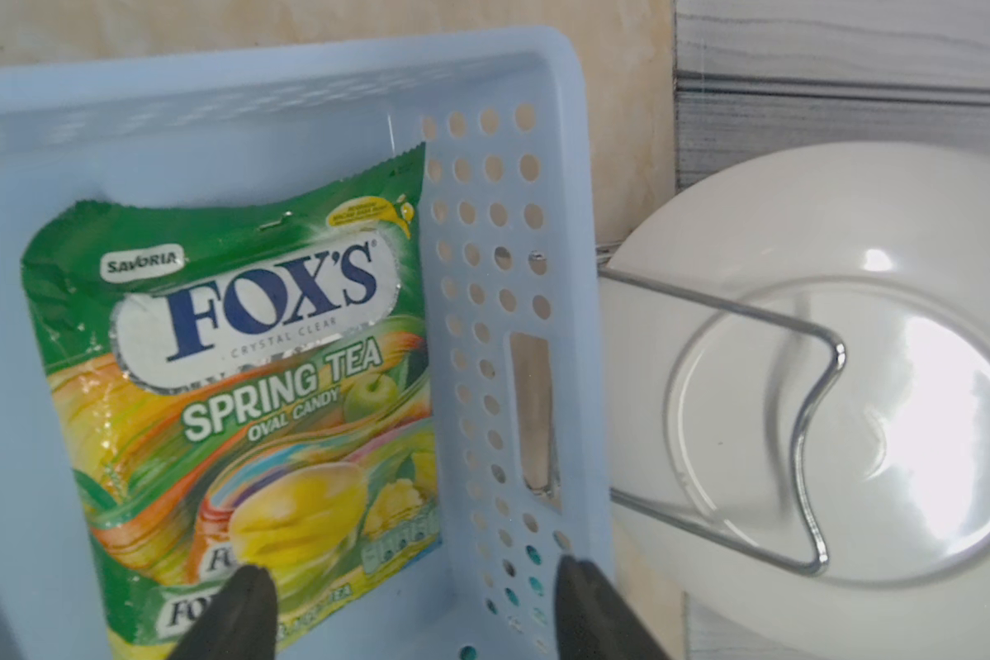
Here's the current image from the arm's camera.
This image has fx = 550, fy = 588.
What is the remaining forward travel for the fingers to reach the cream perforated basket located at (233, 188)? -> I'd need a view that shows the cream perforated basket, and this one doesn't.
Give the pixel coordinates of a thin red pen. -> I can't find the thin red pen in this picture.
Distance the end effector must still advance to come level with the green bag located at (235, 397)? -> 0.07 meters
